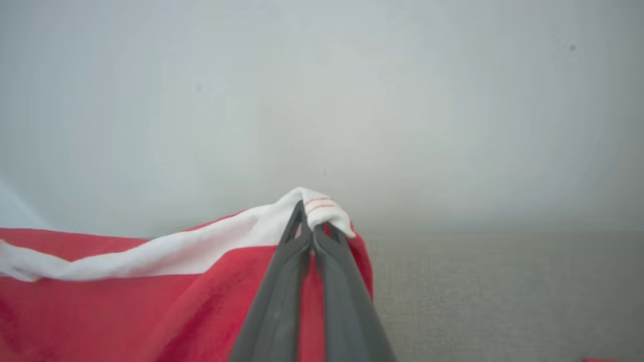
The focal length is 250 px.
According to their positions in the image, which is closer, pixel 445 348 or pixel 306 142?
pixel 445 348

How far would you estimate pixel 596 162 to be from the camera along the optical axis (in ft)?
1.245

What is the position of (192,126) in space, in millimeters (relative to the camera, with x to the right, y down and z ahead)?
(-266, -151, 500)

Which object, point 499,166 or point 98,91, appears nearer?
point 499,166

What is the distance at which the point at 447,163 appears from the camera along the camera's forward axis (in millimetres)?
435

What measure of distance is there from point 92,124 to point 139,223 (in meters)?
0.314

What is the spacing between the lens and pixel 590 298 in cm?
22.5

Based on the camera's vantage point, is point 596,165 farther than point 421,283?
Yes

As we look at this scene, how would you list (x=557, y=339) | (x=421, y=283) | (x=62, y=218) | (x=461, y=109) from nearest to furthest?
(x=557, y=339), (x=421, y=283), (x=461, y=109), (x=62, y=218)

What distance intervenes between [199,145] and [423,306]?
0.511m

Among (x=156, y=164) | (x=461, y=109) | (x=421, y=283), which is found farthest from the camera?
(x=156, y=164)

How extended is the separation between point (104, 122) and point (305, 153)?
1.545 feet

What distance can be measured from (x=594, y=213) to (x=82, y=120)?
3.570ft

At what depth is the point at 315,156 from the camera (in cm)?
48.2

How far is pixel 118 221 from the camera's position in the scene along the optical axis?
0.763 metres

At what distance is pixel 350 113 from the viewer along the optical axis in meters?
0.419

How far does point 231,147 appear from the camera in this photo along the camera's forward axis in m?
0.510

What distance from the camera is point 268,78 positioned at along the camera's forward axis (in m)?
0.412

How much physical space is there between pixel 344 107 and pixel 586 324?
1.297 ft

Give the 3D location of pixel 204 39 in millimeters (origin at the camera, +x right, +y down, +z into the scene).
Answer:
(-195, -263, 395)

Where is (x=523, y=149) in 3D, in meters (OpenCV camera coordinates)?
(0.328, -0.083, 0.394)

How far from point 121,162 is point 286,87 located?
0.490 metres

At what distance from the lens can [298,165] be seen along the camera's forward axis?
50.2 cm
